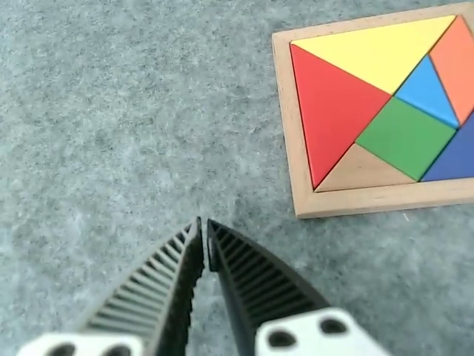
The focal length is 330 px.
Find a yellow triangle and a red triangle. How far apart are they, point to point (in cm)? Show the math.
Yellow triangle: at (379, 55), depth ≈ 18.3 cm
Red triangle: at (339, 104), depth ≈ 17.5 cm
Difference across the image ≈ 3.7 cm
Depth difference = 18.3 − 17.5 = 0.8 cm
Distance = √(difference across the image² + depth difference²) = √(3.7² + 0.8²) = 3.8 cm
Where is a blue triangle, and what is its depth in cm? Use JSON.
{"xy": [422, 90], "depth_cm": 17.2}
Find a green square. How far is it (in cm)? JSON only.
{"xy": [404, 136], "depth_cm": 16.5}
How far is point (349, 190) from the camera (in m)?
0.161
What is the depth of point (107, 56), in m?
0.218
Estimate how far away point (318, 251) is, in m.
0.156
